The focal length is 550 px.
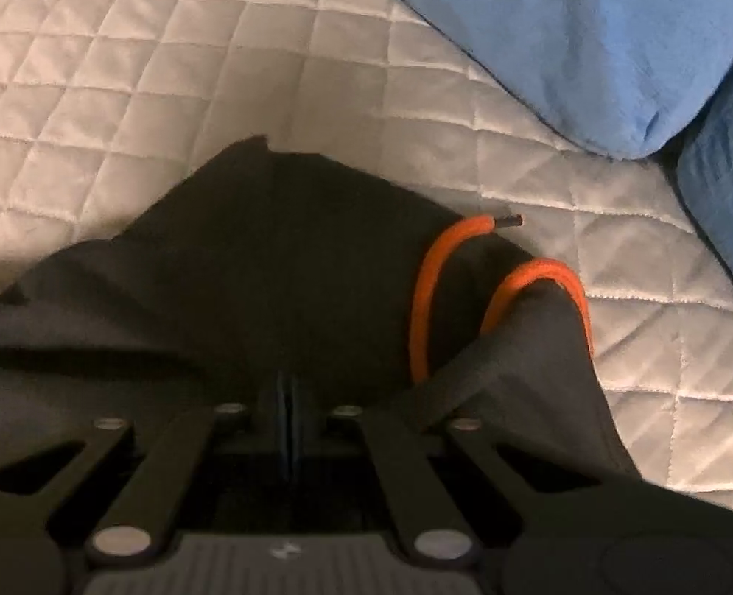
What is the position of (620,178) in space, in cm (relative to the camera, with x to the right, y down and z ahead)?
(13.0, -5.6, 25.2)

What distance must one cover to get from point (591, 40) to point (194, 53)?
0.696ft

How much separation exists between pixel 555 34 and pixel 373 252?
0.432ft

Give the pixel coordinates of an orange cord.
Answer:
(422,285)

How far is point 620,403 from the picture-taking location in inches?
8.25

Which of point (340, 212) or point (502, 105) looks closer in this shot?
point (340, 212)

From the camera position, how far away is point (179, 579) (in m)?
0.05

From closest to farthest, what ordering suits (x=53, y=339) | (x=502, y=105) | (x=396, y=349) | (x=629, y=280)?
(x=53, y=339)
(x=396, y=349)
(x=629, y=280)
(x=502, y=105)

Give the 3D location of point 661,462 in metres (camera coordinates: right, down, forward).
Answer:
(0.126, 0.070, 0.200)

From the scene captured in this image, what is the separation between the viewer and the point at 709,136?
21.3 centimetres

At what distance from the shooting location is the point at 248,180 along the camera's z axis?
214mm

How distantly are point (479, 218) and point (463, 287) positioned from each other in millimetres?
30

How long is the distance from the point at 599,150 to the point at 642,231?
0.145ft

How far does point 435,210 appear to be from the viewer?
223mm

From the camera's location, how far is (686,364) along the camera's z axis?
0.22 meters

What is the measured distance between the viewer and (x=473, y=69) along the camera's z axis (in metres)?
0.28

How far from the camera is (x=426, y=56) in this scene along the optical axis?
0.29 meters

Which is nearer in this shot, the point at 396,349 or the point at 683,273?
the point at 396,349
